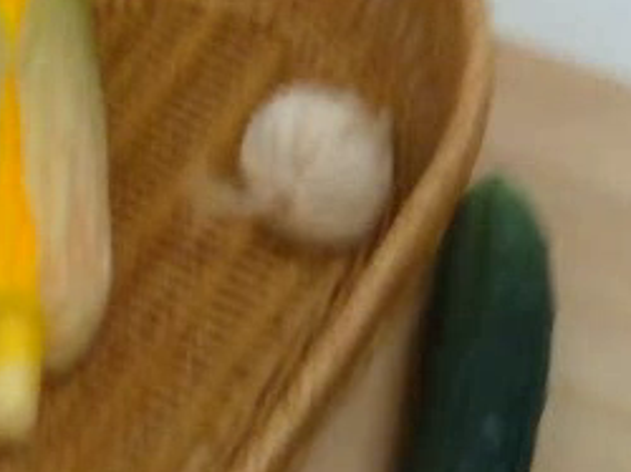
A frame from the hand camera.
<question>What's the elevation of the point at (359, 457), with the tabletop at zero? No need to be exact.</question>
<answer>0 cm</answer>
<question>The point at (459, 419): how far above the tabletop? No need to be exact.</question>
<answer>4 cm</answer>
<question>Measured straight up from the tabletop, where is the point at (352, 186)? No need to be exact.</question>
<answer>5 cm</answer>
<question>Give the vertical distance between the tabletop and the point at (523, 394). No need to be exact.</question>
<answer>4 cm</answer>
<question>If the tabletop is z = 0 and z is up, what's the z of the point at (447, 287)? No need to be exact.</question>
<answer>4 cm</answer>
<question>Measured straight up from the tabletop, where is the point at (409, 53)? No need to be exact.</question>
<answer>3 cm</answer>
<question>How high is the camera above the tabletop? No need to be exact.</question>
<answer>42 cm</answer>
